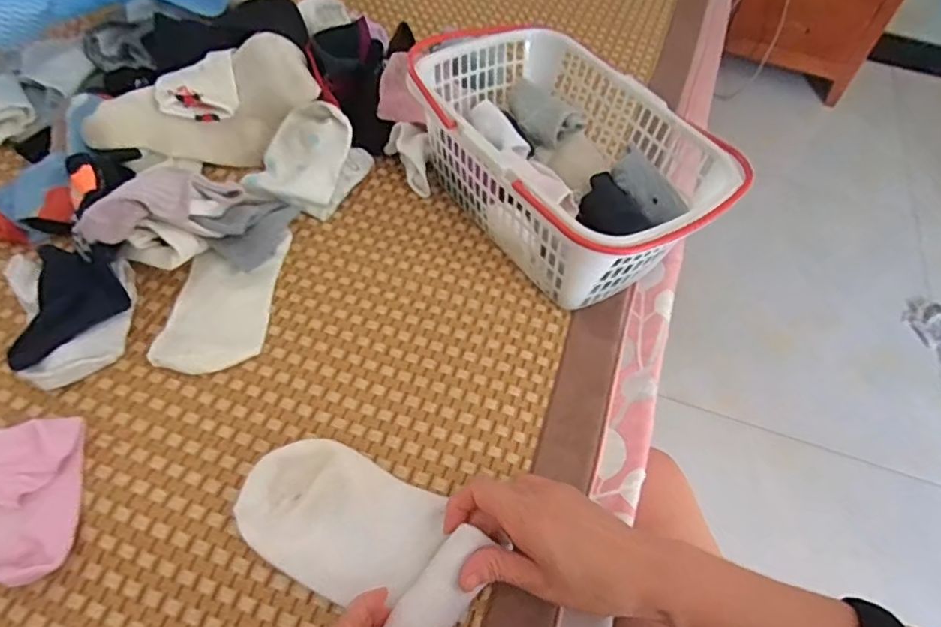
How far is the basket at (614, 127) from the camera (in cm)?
52.7
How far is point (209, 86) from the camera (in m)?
0.51
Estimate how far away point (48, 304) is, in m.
0.41
